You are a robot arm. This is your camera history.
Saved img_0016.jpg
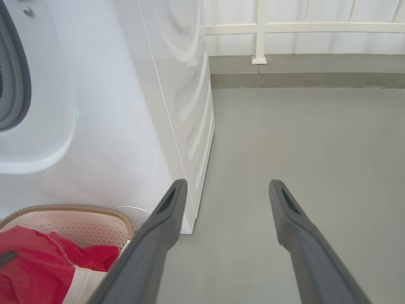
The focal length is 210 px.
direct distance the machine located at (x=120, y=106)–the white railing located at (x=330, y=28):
975 mm.
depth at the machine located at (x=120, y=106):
236 mm.
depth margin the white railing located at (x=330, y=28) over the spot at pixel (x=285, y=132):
130 mm.
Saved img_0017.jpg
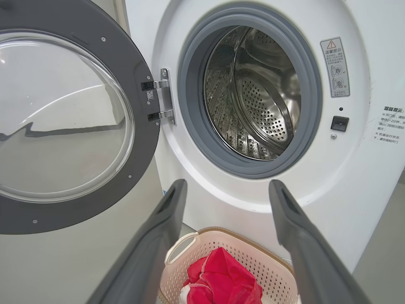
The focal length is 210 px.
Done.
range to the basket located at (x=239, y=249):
515 mm.
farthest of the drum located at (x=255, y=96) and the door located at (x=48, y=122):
The drum.
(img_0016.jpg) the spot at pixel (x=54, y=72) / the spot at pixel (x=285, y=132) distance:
631 mm.
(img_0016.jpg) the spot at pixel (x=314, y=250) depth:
64 mm.
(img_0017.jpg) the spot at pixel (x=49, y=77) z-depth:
361 mm.
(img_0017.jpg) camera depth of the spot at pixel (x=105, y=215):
831 mm.
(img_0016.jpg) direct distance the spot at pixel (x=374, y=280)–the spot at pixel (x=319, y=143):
386 mm.
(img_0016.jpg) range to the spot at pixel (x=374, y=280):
340 mm.
